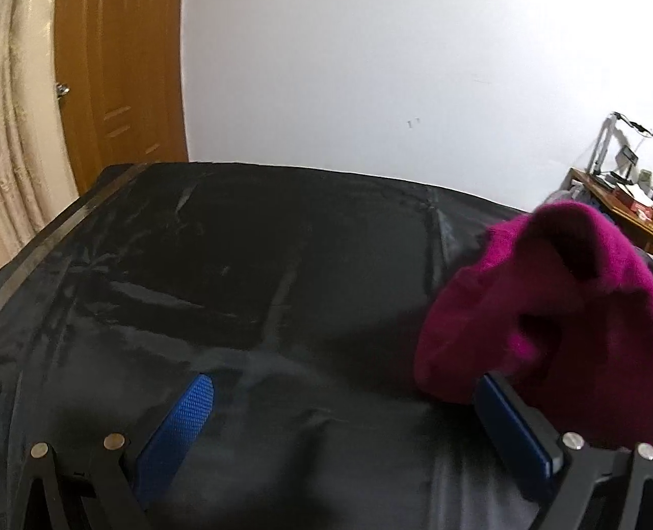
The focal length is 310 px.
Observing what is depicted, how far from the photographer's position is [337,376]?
0.783 feet

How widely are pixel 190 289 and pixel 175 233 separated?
12.1 cm

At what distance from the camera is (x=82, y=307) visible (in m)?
0.274

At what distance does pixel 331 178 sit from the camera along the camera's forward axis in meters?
0.527

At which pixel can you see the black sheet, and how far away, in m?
[247,267], 0.339 m

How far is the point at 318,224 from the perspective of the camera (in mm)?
410

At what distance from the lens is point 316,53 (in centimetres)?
117.8

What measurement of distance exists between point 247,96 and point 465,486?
1.611 metres

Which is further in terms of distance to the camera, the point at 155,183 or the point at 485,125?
the point at 485,125

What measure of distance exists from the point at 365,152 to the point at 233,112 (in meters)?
0.696

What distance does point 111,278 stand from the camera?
0.313 meters

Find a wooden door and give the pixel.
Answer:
(120, 53)

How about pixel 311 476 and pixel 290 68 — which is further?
pixel 290 68

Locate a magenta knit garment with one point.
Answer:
(568, 323)

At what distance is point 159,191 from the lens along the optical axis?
0.488 meters

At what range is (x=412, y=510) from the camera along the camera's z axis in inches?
5.96

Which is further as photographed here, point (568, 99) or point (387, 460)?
point (568, 99)

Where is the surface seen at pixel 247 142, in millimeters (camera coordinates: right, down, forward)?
(-411, -638, 1509)

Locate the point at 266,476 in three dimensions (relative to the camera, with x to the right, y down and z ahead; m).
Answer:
(-0.042, 0.140, 0.172)

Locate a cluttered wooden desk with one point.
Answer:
(652,228)

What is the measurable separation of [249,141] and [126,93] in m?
0.697
